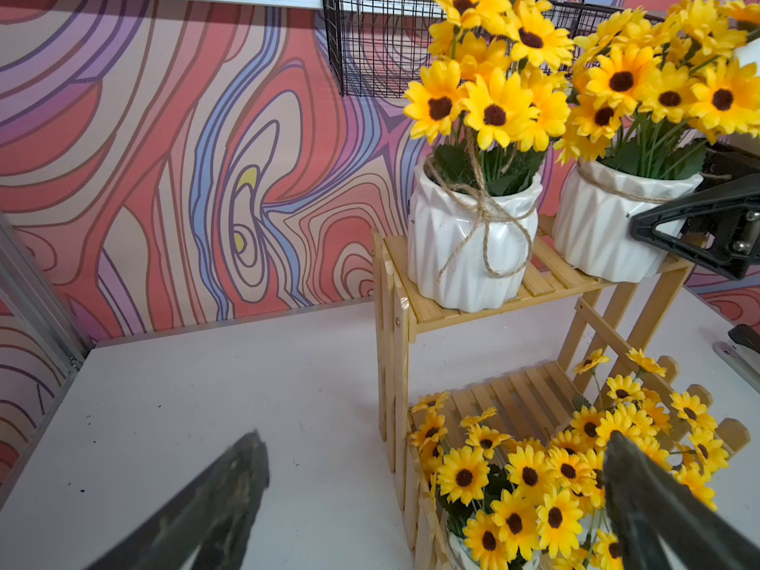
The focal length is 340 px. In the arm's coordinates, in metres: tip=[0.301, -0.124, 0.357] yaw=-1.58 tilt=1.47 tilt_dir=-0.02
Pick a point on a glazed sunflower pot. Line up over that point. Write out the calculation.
Glazed sunflower pot: at (596, 245)
Spot straight below the gripper: below the picture
Offset right in the picture ≈ 0.137 m
Offset up in the picture ≈ 0.178 m
Picture right, in the arm's axes = (cos(yaw), sin(yaw)) = (cos(-1.58), sin(-1.58)) = (-0.009, -1.000)
Picture up, in the arm's axes = (-sin(yaw), cos(yaw)) = (1.000, -0.009)
Move = offset right × picture right + offset up × picture up = 0.137 × (-0.009, -1.000) + 0.178 × (1.000, -0.009) = (0.177, -0.139) m
Target = tip + move = (0.301, -0.124) + (0.177, -0.139) = (0.478, -0.263) m
Distance to move = √(0.177² + (-0.139)²) = 0.225 m
Already lined up (within 0.02 m)? 0.225 ≥ 0.02, so no
